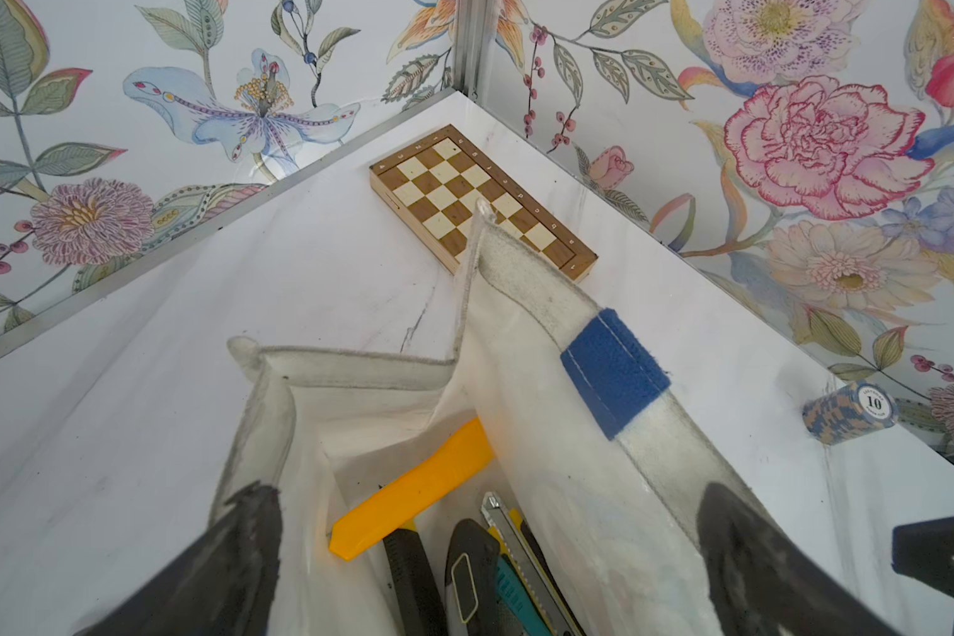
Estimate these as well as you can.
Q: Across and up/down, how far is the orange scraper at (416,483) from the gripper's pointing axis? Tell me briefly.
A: The gripper should go 5.2 centimetres left and 16.6 centimetres down.
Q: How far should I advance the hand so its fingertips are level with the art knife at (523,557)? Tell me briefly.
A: 12.8 centimetres ahead.
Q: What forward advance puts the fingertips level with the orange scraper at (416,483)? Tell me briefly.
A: 13.6 centimetres more.
